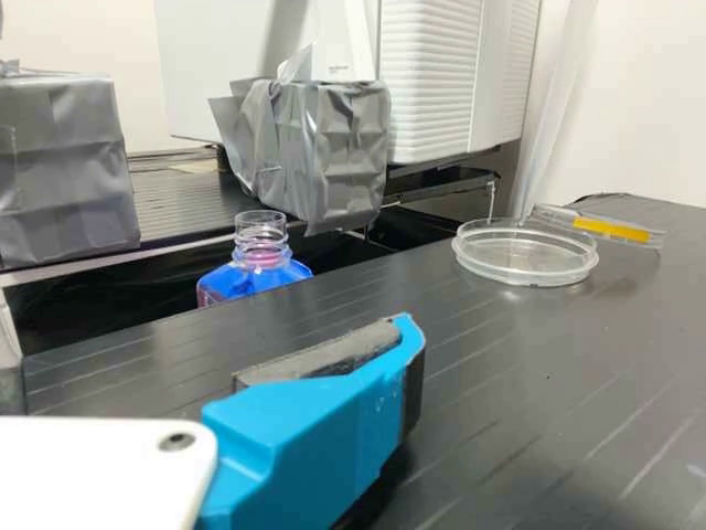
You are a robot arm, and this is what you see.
### Where along the depth axis is pixel [107, 150], counting from the camera? (Unit: cm) Round it. Just the number.
33

### The petri dish near [526, 250] is how far from pixel [645, 441]? (Unit: cm) Round it. Just the number.
20

### Pick the nearer of pixel [220, 48] and pixel [217, 292].
pixel [217, 292]

### Is pixel [645, 441] less than 30 centimetres out from the lens?
Yes

### how far away is pixel [311, 316] from the camera in this shot
(Unit: cm) Round it. Just the number.
25

